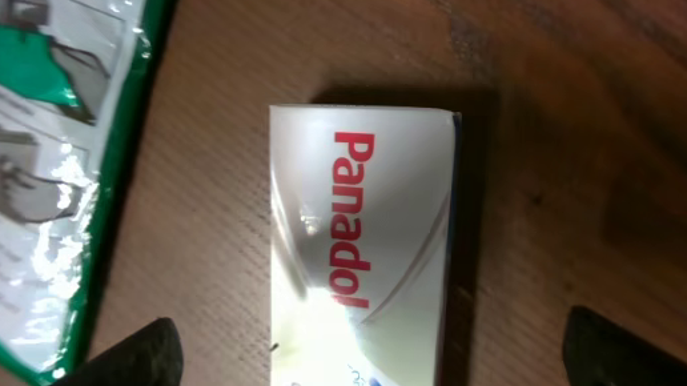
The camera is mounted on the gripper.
Does pixel 424,357 appear closer to the camera than pixel 292,43 in this picture?
Options: No | Yes
Yes
For pixel 360,35 and pixel 412,152, whose distance to the camera is larger?
Options: pixel 360,35 | pixel 412,152
pixel 360,35
dist pixel 292,43 to pixel 569,217?
Options: 0.030 m | 0.180 m | 0.099 m | 0.055 m
0.099 m
What's the 3D distance pixel 360,35 to pixel 412,152?
Options: 0.047 m | 0.098 m | 0.431 m | 0.205 m
0.047 m
depth check: pixel 569,217 beyond pixel 4,160?
Options: No | Yes
No
Is pixel 417,132 less than 0.2 m from the camera?
Options: Yes | No
Yes
